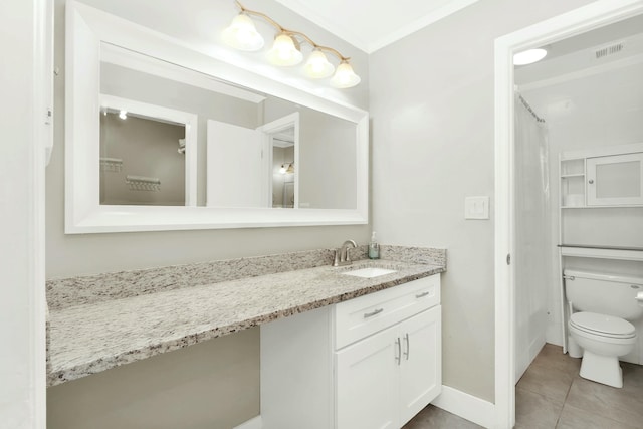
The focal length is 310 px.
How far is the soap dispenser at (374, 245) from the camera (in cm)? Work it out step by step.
Edges: (374, 231), (373, 259)
True size ≈ 19.6 cm
Apparent size = √((374 − 373)² + (259 − 231)²) = 28 px
Depth = focal length × true size / apparent size = 310 × 19.6 / 28 = 217.0 cm
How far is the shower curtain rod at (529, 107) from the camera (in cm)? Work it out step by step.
Edges: (517, 94), (543, 122)
True size ≈ 30.6 cm
Apparent size = √((543 − 517)² + (122 − 94)²) = 38 px
Depth = focal length × true size / apparent size = 310 × 30.6 / 38 = 249.6 cm
